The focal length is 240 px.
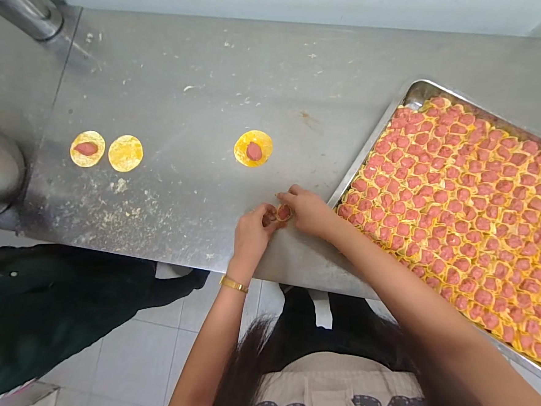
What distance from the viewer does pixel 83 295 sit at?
578 mm

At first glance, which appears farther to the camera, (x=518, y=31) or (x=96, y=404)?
(x=96, y=404)

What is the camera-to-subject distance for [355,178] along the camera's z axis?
49.0cm

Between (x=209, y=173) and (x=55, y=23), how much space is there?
0.579 m

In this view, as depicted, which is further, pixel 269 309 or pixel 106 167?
pixel 269 309

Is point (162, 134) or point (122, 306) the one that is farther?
point (122, 306)

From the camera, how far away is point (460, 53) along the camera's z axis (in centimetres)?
54.6

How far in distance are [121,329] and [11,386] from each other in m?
0.900

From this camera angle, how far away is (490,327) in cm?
42.9

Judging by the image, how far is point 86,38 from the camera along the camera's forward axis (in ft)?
2.012

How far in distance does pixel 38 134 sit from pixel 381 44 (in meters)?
0.852

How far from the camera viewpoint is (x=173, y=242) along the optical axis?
0.530 m

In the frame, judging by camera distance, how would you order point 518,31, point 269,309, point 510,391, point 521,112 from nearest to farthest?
1. point 510,391
2. point 521,112
3. point 518,31
4. point 269,309

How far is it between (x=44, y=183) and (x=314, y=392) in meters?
0.703

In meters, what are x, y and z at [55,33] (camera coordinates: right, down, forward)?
(-0.558, -0.439, 0.635)

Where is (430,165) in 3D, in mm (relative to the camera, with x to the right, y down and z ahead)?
(316, -74, 482)

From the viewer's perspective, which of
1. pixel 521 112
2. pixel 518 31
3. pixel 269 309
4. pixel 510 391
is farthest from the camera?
pixel 269 309

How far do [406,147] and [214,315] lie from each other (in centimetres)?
47.4

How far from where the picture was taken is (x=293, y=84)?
568 millimetres

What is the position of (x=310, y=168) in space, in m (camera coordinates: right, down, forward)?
(0.088, -0.075, 0.530)

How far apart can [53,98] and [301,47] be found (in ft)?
2.029

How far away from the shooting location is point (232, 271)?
43.3cm

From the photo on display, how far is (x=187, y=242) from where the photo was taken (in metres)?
0.527
